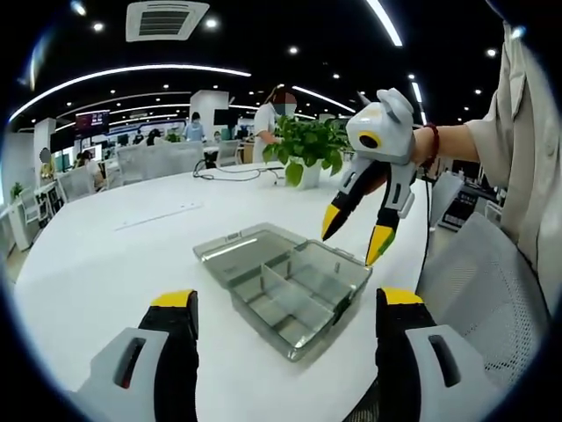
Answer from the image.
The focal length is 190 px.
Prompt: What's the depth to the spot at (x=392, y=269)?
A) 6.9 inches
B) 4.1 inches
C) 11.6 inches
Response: C

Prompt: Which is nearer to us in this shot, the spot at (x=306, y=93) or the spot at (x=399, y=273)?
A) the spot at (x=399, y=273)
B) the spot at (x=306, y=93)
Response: A

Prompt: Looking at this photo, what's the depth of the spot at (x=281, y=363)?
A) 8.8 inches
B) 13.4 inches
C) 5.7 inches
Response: C

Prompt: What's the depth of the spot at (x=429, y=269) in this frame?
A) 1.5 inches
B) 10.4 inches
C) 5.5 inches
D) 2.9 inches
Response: B

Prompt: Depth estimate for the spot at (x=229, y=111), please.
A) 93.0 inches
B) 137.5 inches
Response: B

